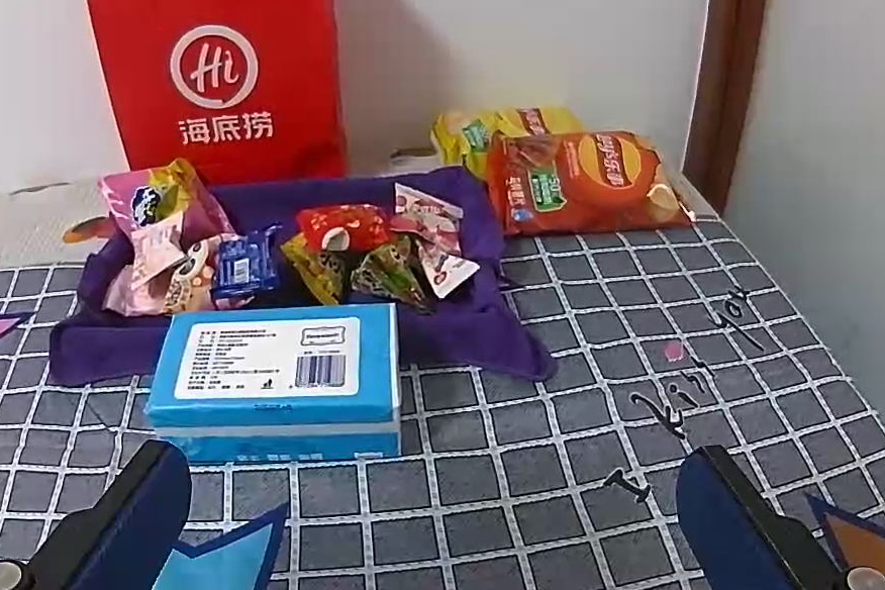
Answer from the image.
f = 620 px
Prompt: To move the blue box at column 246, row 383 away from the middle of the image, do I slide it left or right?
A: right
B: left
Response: B

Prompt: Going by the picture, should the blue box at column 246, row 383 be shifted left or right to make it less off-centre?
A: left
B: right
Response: B

